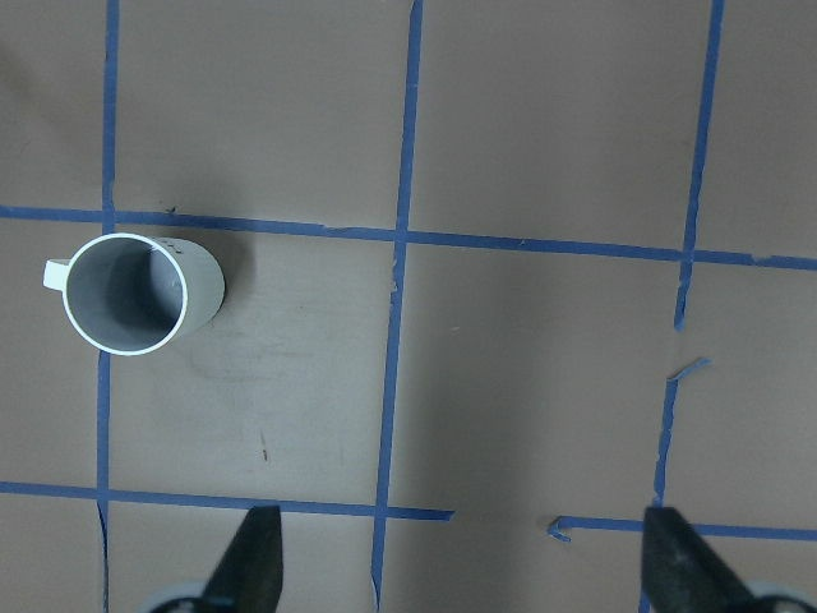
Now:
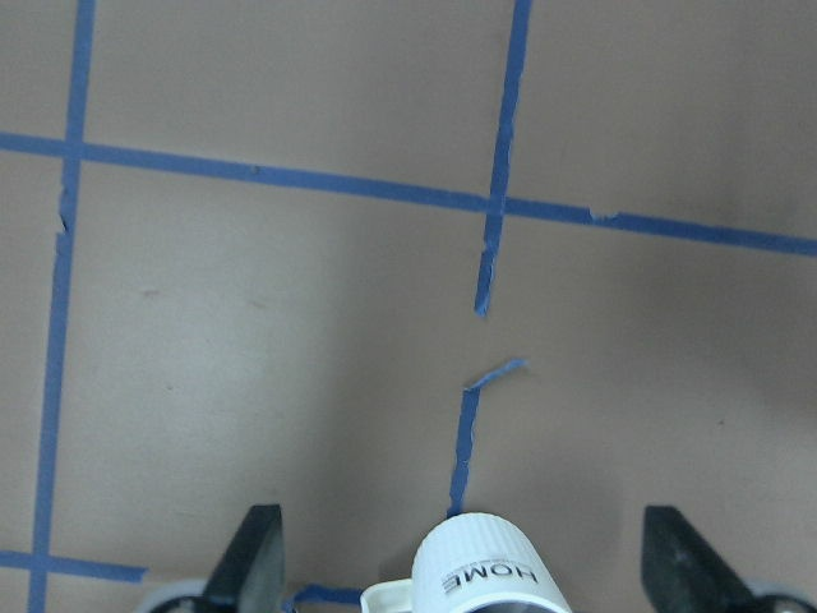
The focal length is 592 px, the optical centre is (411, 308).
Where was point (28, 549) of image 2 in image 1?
[377, 502]
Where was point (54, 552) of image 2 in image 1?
[394, 503]
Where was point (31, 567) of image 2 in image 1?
[379, 514]
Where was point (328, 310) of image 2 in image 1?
[575, 333]
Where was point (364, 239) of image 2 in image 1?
[598, 283]
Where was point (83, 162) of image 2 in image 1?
[410, 243]
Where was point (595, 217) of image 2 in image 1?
[755, 260]
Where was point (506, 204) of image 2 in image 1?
[694, 255]
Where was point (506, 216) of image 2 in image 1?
[694, 263]
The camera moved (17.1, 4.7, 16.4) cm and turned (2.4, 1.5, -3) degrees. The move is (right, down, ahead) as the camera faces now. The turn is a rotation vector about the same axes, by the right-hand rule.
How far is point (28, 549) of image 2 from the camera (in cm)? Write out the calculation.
Same point in image 1: (377, 502)
Lens distortion: small
Corrected for the turn = (377, 502) rotated by (-2.4, -1.5, 3) degrees = (350, 528)
Shift in x = 350 - 28 = 322 px
Pixels from centre = 350 - 411 = -61 px
Depth = (focal length * move right - pixels from centre * move ahead) / shift = (592 * 17.1 - (-61) * 16.4) / 322 = (10123.2 - (-1000.4)) / 322 = 11123.6 / 322 = 34.5 cm
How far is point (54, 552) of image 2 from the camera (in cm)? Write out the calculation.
Same point in image 1: (394, 503)
Lens distortion: small
Corrected for the turn = (394, 503) rotated by (-2.4, -1.5, 3) degrees = (367, 530)
Shift in x = 367 - 54 = 313 px
Pixels from centre = 367 - 411 = -44 px
Depth = (focal length * move right - pixels from centre * move ahead) / shift = (592 * 17.1 - (-44) * 16.4) / 313 = (10123.2 - (-721.6)) / 313 = 10844.8 / 313 = 34.6 cm
